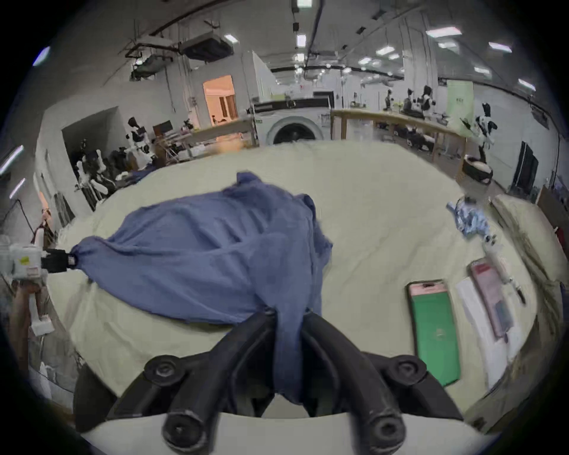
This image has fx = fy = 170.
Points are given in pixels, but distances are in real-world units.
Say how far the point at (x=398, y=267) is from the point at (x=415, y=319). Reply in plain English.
They're about 9.0 centimetres apart.
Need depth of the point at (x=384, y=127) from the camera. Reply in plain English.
It's 436.6 centimetres away.
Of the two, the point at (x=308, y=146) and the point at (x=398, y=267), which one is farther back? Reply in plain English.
The point at (x=308, y=146), by depth.
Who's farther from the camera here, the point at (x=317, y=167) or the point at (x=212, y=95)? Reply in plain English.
The more distant is the point at (x=212, y=95).
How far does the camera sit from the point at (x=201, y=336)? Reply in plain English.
Its depth is about 17.3 centimetres.
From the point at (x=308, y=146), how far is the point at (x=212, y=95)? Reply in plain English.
About 643.0 centimetres, straight-line.
